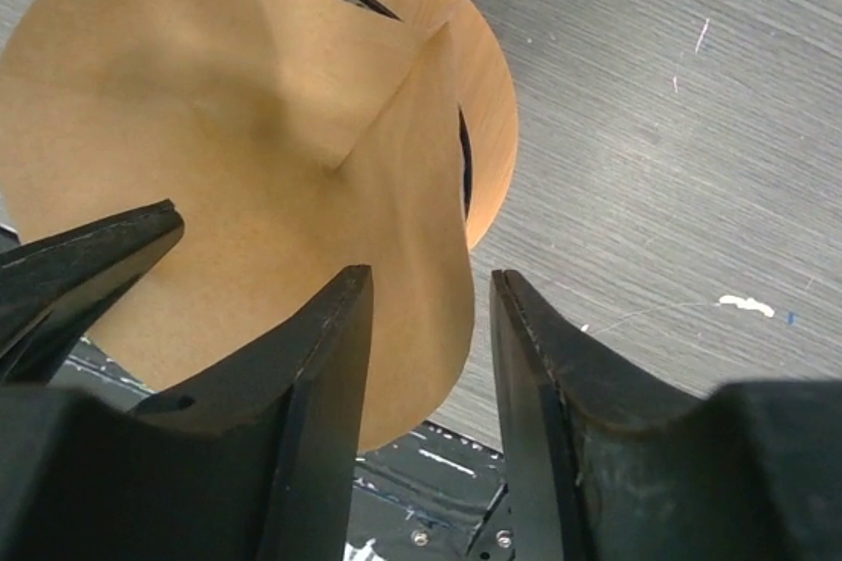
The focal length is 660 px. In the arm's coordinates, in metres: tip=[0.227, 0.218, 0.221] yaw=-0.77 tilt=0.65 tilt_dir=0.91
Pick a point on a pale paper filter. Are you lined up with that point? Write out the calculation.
Pale paper filter: at (203, 87)
Going straight down, the gripper lands at: (427, 283)
Error right in the picture ≈ -0.058 m
Error up in the picture ≈ 0.043 m
Picture right, in the arm's axes = (cos(yaw), sin(yaw)) = (cos(-0.77), sin(-0.77)) = (0.718, -0.696)
Picture up, in the arm's axes = (-sin(yaw), cos(yaw)) = (0.696, 0.718)
Move = error right × picture right + error up × picture up = -0.058 × (0.718, -0.696) + 0.043 × (0.696, 0.718) = (-0.012, 0.071) m
New position = tip + move = (0.227, 0.218) + (-0.012, 0.071) = (0.215, 0.289) m
Distance to move = √((-0.012)² + 0.071²) = 0.072 m
Lined up (within 0.02 m)? 0.072 ≥ 0.02, so no
